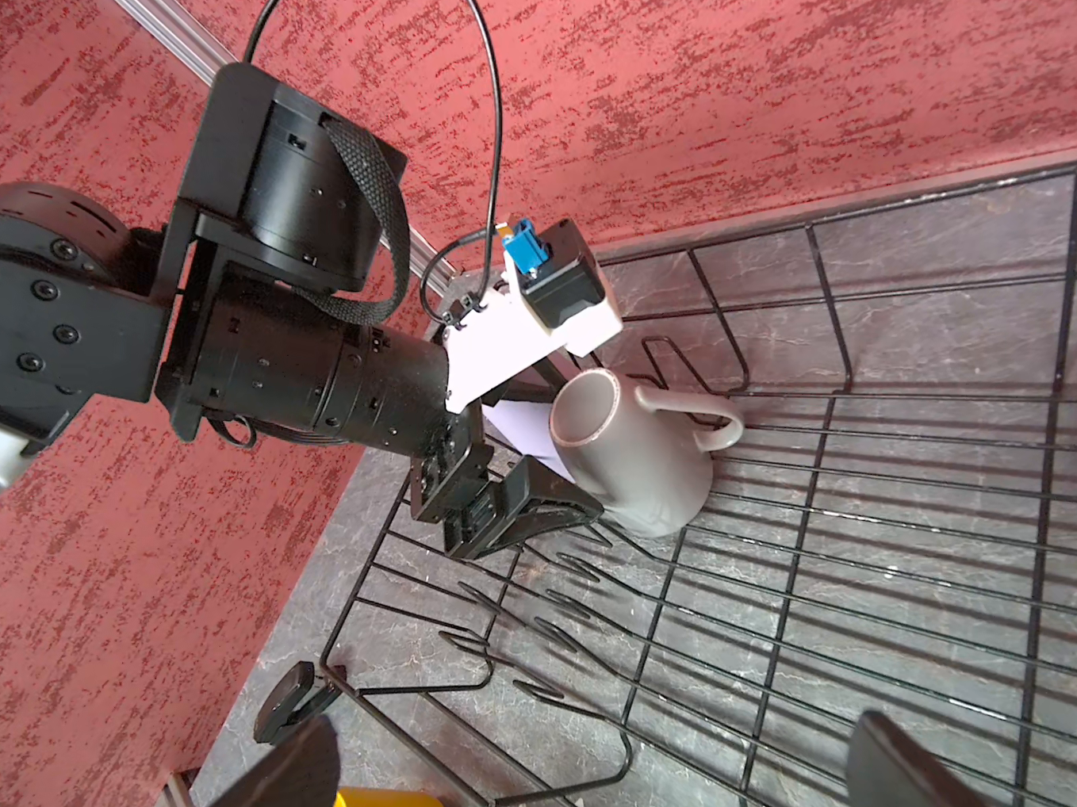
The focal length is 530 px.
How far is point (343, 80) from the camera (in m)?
0.586
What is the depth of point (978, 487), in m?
0.281
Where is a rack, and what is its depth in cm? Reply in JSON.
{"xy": [987, 543], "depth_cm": 28.6}
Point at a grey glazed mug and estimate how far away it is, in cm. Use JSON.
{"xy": [633, 450], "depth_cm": 31.4}
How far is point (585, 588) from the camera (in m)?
0.423
